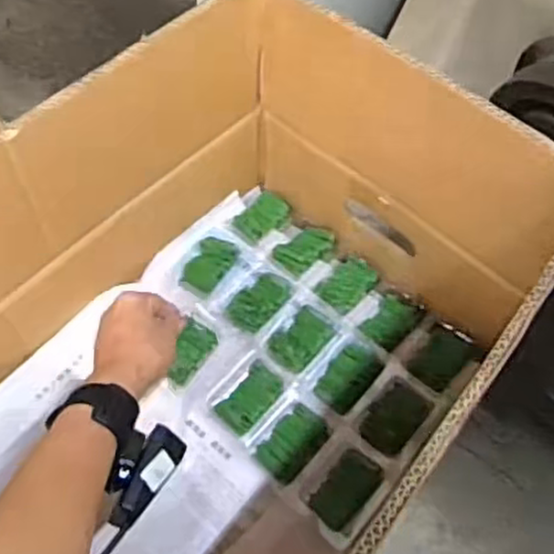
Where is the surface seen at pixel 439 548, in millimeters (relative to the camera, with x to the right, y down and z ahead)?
(233, 388, 1067)

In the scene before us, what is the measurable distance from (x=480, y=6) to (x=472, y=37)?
0.044 metres

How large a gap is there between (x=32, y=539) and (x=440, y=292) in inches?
16.94

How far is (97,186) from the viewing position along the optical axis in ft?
2.012

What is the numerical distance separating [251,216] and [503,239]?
0.958ft

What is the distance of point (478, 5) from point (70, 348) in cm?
76.0

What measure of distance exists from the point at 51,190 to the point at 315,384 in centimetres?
29.9

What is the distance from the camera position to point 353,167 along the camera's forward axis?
0.675 m

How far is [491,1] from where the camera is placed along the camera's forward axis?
1048 millimetres

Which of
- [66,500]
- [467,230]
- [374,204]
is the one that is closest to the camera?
[66,500]

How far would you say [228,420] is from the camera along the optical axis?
663mm

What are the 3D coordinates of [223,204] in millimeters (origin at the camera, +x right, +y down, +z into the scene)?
(-58, -79, 781)

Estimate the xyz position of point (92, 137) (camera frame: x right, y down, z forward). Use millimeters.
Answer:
(-145, -110, 561)

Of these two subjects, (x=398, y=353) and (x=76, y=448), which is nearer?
(x=76, y=448)

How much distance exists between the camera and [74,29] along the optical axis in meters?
1.624

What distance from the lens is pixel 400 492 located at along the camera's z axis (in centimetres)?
37.1

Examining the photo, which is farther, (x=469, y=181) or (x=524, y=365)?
(x=524, y=365)

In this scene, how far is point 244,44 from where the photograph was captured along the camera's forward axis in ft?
2.020

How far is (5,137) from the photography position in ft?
1.604

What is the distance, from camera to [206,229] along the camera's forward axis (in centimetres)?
76.2

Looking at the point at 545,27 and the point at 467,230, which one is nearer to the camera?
the point at 467,230

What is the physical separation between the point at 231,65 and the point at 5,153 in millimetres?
227

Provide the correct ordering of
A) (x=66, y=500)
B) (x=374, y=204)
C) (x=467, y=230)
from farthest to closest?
(x=374, y=204)
(x=467, y=230)
(x=66, y=500)
